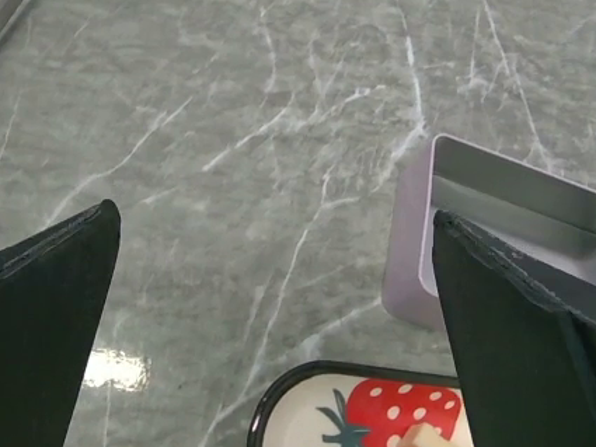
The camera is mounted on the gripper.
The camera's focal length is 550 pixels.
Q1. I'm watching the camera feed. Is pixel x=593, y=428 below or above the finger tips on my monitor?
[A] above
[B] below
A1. B

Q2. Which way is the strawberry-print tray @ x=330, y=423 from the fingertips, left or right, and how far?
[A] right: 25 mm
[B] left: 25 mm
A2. A

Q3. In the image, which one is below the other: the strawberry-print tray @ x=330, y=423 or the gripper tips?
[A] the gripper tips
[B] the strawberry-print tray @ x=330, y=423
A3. B

